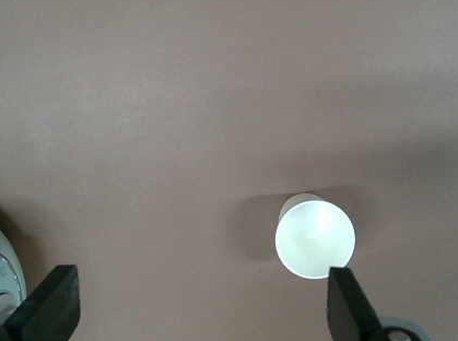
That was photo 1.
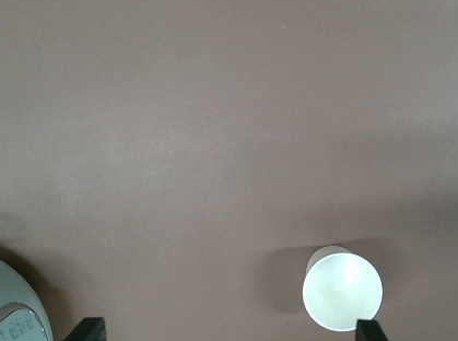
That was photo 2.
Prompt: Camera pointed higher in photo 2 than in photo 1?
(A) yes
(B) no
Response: (A)

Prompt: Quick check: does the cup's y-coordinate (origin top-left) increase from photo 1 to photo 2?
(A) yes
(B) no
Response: (A)

